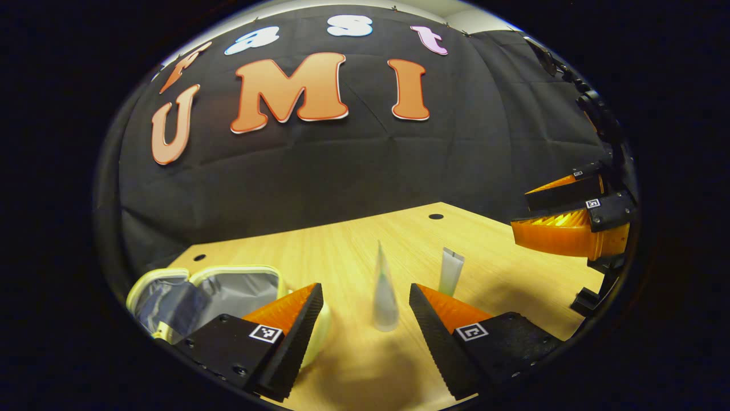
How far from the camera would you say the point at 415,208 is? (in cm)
74.2 centimeters.
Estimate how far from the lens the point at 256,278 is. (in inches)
11.4 inches.
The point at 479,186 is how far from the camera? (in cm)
80.8 centimeters.
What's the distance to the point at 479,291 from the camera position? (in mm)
255 millimeters.
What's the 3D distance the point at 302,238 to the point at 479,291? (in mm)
525 millimeters.
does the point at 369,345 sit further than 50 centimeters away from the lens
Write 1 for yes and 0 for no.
0
